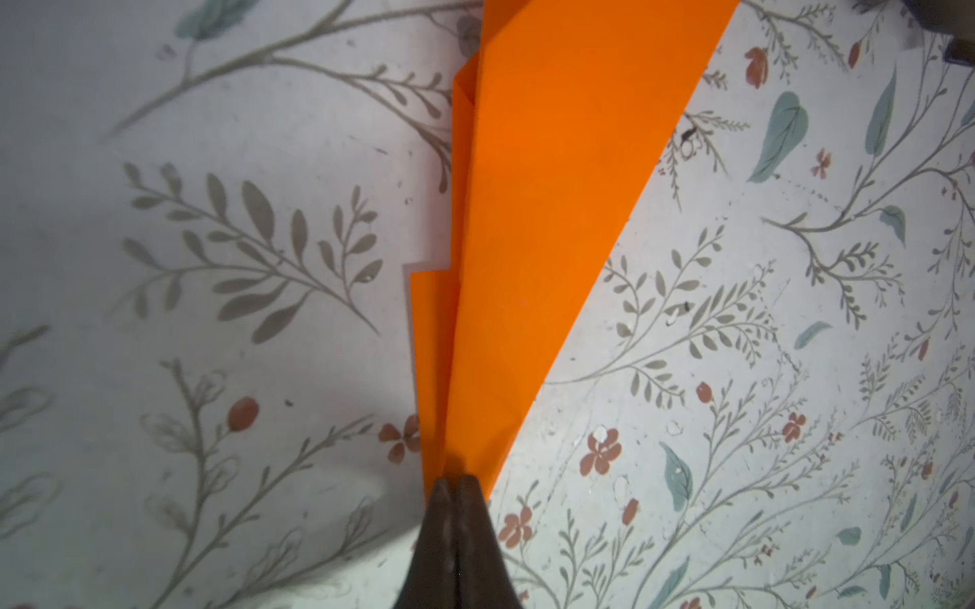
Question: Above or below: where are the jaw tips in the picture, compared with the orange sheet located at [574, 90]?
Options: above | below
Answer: below

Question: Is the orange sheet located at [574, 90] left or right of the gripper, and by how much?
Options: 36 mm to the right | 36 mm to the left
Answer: 36 mm to the right

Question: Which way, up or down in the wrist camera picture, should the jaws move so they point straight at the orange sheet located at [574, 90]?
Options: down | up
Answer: up

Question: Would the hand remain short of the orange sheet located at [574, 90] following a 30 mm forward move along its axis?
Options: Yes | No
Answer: Yes

